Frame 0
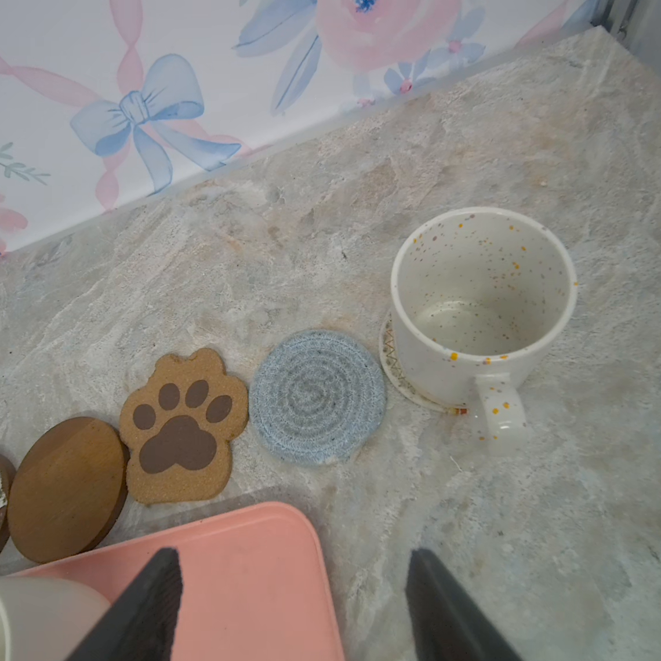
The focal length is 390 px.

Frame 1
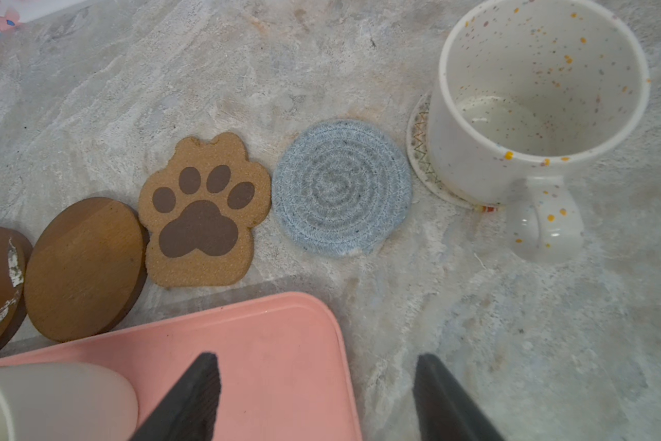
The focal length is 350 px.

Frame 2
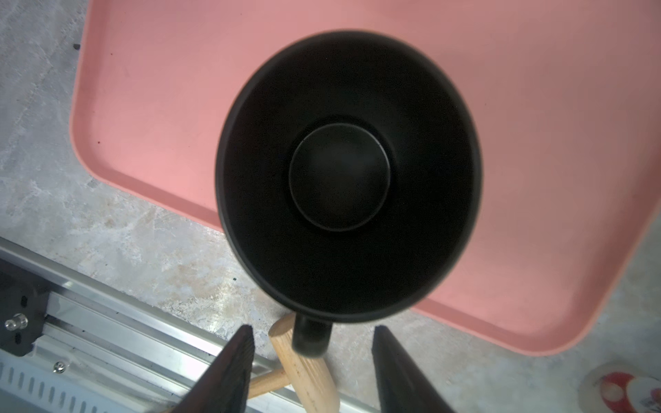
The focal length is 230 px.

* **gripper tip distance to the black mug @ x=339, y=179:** 9.5 cm
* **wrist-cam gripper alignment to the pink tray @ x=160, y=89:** left 10.8 cm, then up 8.2 cm
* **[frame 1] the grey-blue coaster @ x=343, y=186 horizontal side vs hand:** right
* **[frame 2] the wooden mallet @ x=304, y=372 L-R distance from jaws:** left 0.4 cm
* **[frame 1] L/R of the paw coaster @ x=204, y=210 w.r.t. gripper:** left
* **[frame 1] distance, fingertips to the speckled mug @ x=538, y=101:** 22.8 cm
